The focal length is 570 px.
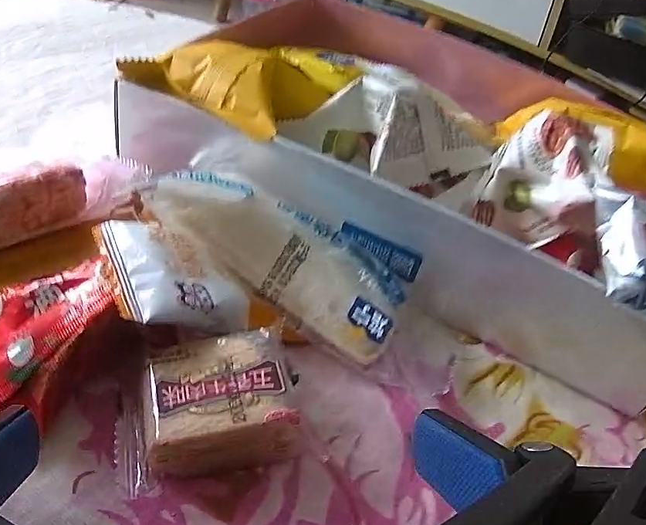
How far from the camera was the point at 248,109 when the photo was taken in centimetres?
21.0

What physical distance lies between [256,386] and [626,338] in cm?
13.1

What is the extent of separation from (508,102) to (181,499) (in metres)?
0.30

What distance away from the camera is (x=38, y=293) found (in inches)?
6.47

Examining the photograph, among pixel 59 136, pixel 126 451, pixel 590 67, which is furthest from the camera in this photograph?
pixel 590 67

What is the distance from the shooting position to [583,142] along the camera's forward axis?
222 mm

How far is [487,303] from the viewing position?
203 millimetres

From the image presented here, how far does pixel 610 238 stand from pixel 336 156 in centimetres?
11.8

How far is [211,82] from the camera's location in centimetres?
21.6

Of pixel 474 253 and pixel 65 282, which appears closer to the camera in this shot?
pixel 65 282

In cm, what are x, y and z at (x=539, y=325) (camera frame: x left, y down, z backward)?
(-8.0, 2.2, -19.9)

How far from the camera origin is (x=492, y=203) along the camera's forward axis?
23.8 cm

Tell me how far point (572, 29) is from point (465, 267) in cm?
91.7

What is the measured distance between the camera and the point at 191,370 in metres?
0.16

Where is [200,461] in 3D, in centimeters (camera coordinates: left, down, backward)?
(3.2, 5.4, -14.8)

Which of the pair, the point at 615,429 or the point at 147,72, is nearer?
the point at 615,429

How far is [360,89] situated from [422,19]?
3.224 ft

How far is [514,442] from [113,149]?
222 millimetres

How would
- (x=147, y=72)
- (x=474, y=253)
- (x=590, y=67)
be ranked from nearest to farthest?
(x=474, y=253) < (x=147, y=72) < (x=590, y=67)

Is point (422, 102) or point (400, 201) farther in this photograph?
point (422, 102)

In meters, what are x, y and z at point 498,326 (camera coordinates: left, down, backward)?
(-0.066, 0.023, -0.207)

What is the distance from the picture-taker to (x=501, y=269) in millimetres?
193

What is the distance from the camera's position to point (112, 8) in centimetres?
39.9
